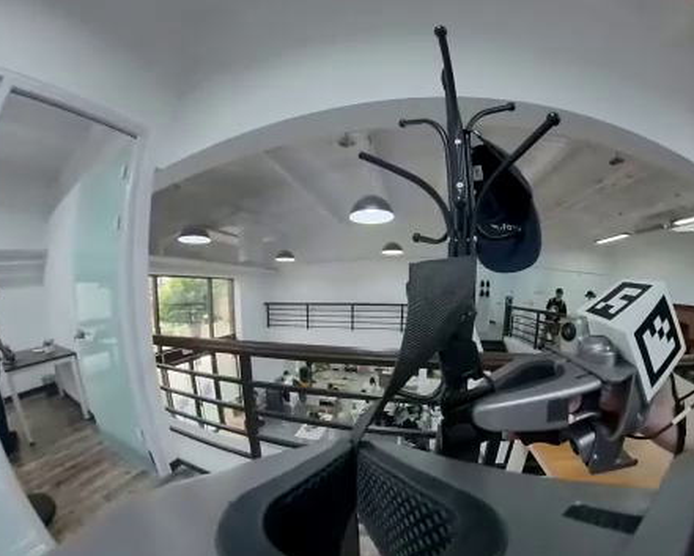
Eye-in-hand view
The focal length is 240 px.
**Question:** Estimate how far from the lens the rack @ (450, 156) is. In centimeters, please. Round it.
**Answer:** approximately 43 cm

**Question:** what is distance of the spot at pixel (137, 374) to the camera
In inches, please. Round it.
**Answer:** approximately 45 in

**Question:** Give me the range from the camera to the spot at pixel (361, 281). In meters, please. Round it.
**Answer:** approximately 6.75 m

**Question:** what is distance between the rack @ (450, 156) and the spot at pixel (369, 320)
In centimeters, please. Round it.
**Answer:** approximately 641 cm

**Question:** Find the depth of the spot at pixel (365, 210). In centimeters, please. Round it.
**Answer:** approximately 262 cm

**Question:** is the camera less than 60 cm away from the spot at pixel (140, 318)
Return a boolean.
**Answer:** false

